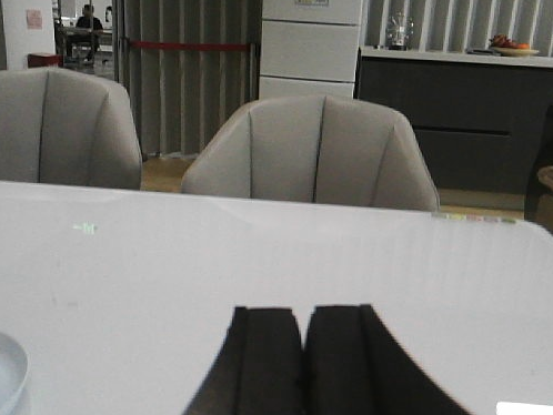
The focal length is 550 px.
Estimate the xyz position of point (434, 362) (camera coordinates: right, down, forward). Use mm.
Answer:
(143, 140, 494)

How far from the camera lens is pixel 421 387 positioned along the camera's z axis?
8.1cm

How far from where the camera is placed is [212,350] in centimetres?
50.0

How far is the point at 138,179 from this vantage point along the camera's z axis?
1141 mm

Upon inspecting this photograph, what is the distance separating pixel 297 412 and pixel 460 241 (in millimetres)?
761

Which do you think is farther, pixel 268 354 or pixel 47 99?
pixel 47 99

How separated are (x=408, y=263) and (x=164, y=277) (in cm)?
30.9

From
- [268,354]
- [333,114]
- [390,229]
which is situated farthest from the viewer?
[333,114]

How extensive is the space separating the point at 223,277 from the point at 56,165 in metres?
0.752

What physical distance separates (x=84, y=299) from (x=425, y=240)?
1.538 feet

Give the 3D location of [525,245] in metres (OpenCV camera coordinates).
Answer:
(0.363, 0.056, 0.791)

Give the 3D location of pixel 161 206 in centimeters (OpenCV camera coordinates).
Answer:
(-18.1, -0.1, 87.2)

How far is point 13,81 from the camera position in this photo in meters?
1.231

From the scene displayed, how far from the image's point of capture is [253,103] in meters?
1.114

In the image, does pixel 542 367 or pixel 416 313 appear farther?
pixel 416 313

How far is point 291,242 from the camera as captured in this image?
0.758m

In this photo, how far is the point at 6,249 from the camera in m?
0.692

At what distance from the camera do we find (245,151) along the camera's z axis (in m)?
1.084

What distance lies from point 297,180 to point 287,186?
0.024 m

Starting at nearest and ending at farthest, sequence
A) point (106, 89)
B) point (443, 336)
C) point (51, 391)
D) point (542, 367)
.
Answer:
point (51, 391), point (542, 367), point (443, 336), point (106, 89)

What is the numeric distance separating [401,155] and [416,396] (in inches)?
38.21

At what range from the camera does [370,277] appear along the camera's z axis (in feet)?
2.164

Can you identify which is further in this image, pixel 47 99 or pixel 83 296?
pixel 47 99
